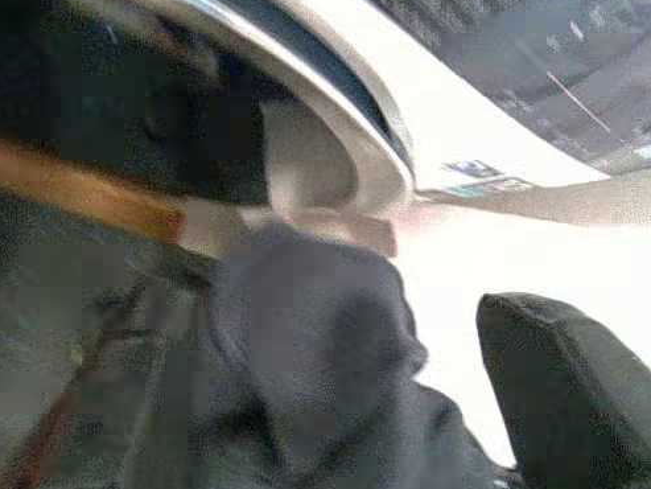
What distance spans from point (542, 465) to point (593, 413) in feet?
0.055

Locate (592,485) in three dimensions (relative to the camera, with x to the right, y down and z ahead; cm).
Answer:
(3.3, 3.0, 6.7)

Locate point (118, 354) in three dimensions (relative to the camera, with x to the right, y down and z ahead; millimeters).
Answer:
(-27, 14, 67)

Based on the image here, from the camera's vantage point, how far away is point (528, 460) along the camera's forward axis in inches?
3.27

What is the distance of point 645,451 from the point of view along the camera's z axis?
0.060m

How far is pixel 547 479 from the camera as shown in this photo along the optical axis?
77 millimetres

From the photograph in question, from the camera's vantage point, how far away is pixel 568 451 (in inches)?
2.84

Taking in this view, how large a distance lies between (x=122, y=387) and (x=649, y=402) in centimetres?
6.4

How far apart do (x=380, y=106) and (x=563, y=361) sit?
202 mm

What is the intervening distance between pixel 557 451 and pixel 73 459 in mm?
63

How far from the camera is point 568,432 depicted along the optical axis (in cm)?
7.3

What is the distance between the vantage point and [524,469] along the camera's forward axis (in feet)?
0.274

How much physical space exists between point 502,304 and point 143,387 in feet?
0.199

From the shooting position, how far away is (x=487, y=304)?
10.0cm

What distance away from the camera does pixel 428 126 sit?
283 millimetres

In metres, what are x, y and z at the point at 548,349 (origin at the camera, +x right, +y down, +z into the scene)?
(0.032, 0.015, 0.078)

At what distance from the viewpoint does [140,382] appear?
0.211ft
